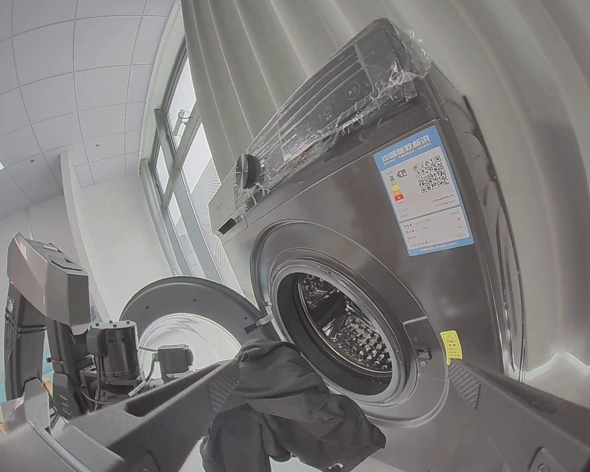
- camera range to the point at [322, 410]: 20 cm
- the point at [193, 233] depth estimate: 268 cm
- shallower of the point at [257, 213] and the point at [199, 183]: The point at [257, 213]
- depth order the point at [503, 348] vs the point at [206, 256] - farther: The point at [206, 256]
- depth to the point at [148, 222]: 365 cm
- direct distance the point at [193, 233]–the point at [206, 256]: 31 cm
